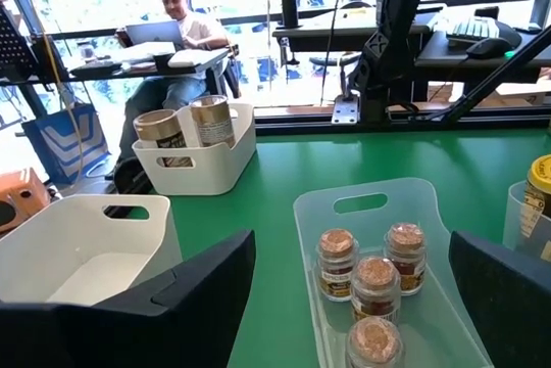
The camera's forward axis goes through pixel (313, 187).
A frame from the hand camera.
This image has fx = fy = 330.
Q: Tell me where the tan-lidded jar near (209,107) is, measured from the fingertips: x, y, z in centimeters, camera axes x right, y down, z forward.
A: (-16.4, -13.7, 37.8)
